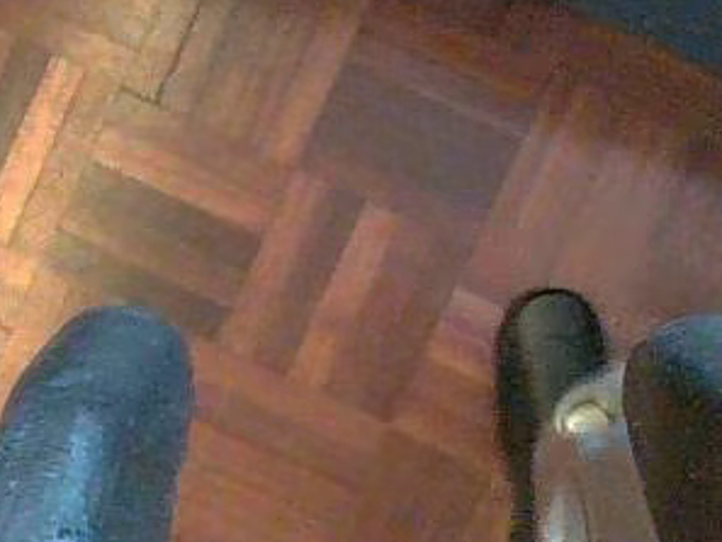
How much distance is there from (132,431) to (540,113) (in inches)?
23.50

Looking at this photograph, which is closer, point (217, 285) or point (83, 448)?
point (83, 448)

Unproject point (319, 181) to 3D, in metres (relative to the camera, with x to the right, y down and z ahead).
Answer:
(-0.029, -0.058, 0.646)

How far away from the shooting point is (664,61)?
64.3 centimetres

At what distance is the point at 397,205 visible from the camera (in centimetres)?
64.8

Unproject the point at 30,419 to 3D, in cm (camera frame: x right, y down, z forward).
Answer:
(-2.5, 1.1, 7.3)

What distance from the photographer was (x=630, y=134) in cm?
64.6

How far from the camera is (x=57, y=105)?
0.642 metres

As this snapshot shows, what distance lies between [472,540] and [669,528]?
1.923 feet

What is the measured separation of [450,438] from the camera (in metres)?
0.657

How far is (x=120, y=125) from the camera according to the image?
0.644 metres

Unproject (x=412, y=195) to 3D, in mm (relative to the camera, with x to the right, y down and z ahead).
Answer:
(32, -49, 648)

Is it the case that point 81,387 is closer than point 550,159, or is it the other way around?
point 81,387

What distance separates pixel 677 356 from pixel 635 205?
57.4cm

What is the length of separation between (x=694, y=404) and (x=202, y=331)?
1.898 feet

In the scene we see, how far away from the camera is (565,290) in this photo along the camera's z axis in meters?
0.648

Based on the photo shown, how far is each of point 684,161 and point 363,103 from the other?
21.4cm

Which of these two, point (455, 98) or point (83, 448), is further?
point (455, 98)

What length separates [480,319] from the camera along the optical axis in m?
0.653

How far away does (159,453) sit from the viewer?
0.083 metres

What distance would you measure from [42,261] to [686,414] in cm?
60.5
